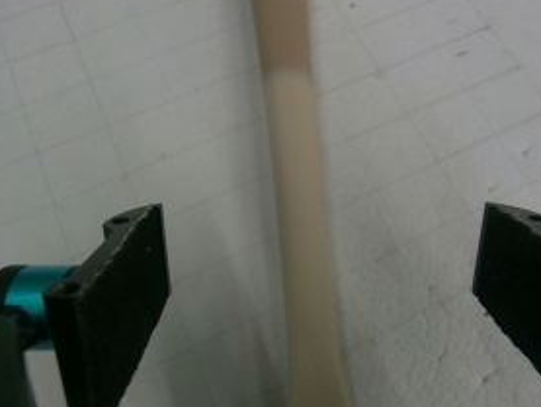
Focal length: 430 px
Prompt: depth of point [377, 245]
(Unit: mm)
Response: ~130 millimetres

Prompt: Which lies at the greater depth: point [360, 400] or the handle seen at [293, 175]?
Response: the handle seen at [293, 175]

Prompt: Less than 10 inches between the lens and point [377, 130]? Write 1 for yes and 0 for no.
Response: 1

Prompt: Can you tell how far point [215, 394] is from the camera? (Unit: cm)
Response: ~11.6 centimetres

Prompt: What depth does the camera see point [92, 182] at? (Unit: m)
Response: ~0.137 metres

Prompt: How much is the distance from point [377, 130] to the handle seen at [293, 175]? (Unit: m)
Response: ~0.033 metres

